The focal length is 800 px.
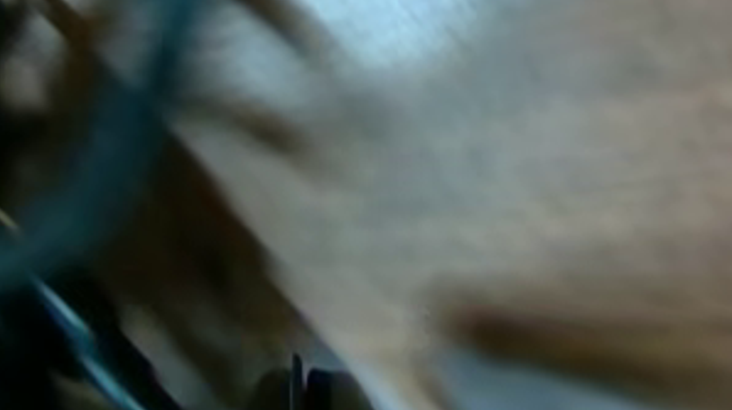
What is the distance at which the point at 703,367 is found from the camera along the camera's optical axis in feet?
0.283

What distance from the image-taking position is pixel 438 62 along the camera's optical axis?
3.53 inches

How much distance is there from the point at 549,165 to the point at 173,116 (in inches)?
2.26

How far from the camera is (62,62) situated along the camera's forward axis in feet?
0.417

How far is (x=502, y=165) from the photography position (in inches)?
3.55

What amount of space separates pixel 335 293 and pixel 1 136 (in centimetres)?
7.3

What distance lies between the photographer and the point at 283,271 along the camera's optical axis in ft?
0.378

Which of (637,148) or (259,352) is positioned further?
(259,352)

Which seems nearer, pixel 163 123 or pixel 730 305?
pixel 730 305

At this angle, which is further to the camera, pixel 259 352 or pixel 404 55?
pixel 259 352

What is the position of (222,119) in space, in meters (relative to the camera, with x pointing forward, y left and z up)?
(0.112, 0.020, 0.012)

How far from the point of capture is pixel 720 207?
7.9cm

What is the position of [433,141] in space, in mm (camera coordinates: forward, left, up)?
(94, -8, 8)

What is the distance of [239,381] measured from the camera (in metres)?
0.130

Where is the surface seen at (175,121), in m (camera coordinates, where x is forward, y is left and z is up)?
(0.117, 0.028, 0.012)

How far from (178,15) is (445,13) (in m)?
0.042

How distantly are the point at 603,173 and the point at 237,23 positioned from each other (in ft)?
0.165

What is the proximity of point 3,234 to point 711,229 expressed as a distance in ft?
0.374

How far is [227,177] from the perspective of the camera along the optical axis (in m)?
0.115

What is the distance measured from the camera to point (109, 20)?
11.7 centimetres

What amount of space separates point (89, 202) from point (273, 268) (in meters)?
0.039
